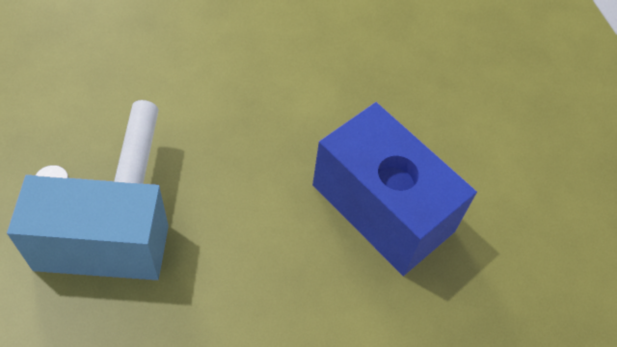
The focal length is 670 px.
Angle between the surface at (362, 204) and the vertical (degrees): 0
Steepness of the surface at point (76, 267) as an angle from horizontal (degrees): 90
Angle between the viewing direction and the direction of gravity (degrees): 32
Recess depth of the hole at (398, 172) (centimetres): 1.3
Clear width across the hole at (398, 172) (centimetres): 2.5
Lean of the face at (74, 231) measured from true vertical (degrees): 90
